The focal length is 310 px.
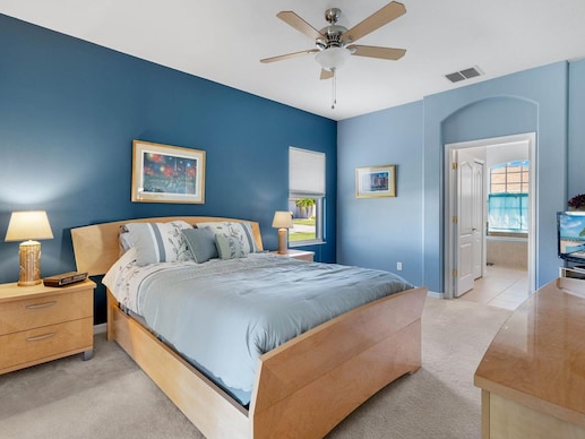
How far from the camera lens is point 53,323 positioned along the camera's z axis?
221 cm

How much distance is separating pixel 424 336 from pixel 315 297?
1877 mm

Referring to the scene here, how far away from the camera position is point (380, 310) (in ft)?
6.41

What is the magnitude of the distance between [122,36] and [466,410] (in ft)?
12.7

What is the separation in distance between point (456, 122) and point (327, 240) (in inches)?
99.9

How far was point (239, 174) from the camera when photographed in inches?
161

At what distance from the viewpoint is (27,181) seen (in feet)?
8.12

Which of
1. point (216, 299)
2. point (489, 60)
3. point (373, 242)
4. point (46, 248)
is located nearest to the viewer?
point (216, 299)

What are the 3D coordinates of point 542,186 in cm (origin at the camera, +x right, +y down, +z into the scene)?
(272, -37, 364)

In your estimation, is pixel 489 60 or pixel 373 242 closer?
pixel 489 60

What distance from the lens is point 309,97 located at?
171 inches

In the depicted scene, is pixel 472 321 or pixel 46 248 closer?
pixel 46 248

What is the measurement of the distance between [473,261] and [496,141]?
196 centimetres

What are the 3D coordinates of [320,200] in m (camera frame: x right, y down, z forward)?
(0.46, -0.32, 5.38)

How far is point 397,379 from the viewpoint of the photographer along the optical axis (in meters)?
2.30

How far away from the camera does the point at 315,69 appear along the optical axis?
3.45 metres

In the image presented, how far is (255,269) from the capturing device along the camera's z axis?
250 cm

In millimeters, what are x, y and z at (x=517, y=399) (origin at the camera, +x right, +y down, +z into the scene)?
(469, 378, 704)

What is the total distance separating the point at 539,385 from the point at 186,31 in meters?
3.13

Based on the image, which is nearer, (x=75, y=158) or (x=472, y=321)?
(x=75, y=158)

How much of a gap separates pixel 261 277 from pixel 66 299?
4.97ft

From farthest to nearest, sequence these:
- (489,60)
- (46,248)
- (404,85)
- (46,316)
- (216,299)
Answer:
(404,85), (489,60), (46,248), (46,316), (216,299)

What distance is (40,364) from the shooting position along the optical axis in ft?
7.60
